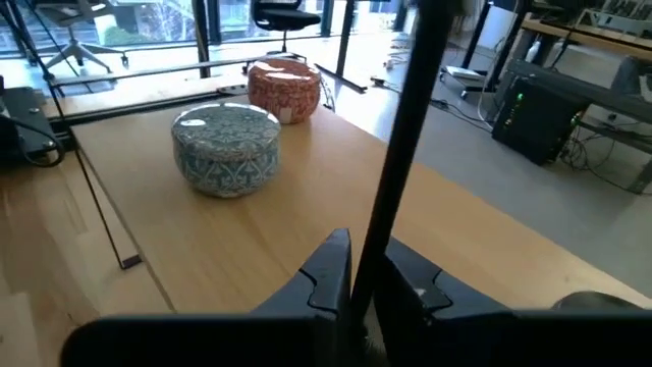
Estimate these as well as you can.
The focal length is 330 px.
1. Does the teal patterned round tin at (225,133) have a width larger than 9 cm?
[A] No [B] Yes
A
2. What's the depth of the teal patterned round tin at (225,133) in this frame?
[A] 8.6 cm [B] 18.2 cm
B
